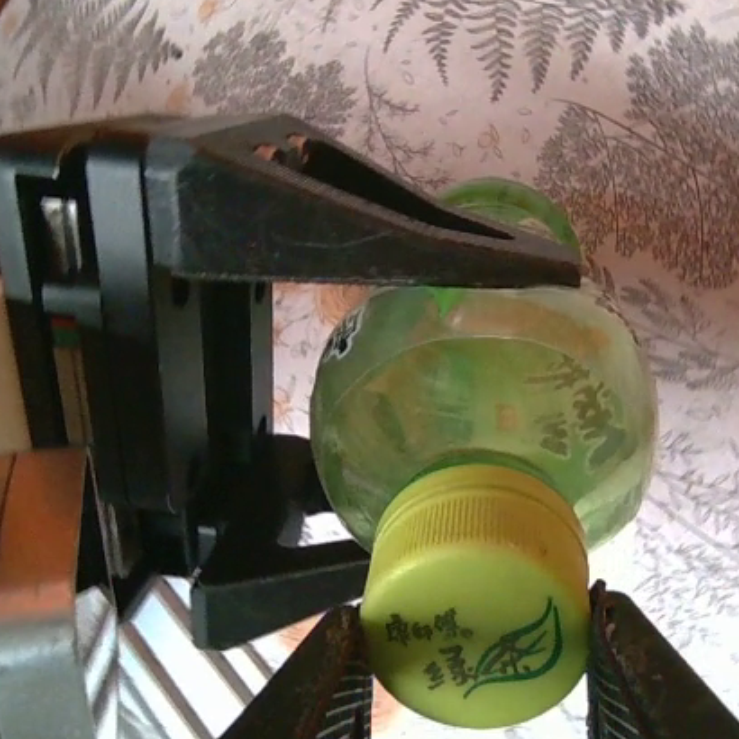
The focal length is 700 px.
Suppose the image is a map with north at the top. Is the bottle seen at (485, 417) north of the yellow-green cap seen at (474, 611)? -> Yes
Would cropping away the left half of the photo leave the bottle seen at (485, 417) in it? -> Yes
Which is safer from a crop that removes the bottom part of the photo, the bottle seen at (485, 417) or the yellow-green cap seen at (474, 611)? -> The bottle
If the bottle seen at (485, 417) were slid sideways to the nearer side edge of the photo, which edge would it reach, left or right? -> Right
